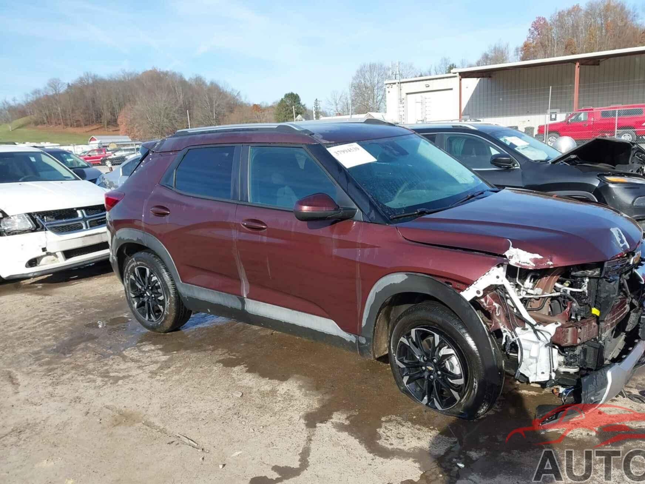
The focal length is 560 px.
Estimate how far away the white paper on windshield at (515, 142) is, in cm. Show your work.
Opposite edges: (502, 138), (528, 144)
Physical span ≈ 38.0 cm
Span in pixels = √((528 − 502)² + (144 − 138)²) = 27 px
Depth = focal length × physical span / span in pixels = 560 × 38.0 / 27 = 788.1 cm
